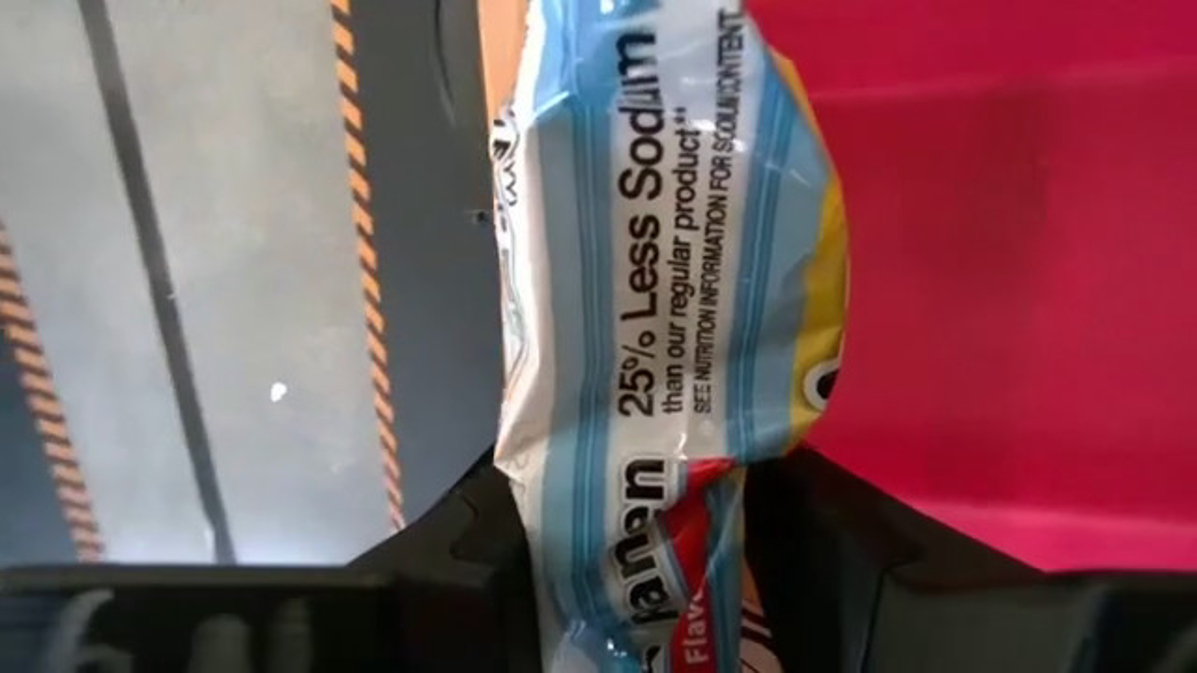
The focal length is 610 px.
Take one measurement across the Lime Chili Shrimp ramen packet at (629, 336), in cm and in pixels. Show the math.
Physical size ≈ 3.7 cm
Edges: (505, 336), (840, 336)
Size in pixels = 840 − 505 = 335 px
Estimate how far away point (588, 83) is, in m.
0.056
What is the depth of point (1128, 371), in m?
0.138
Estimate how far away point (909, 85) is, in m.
0.138
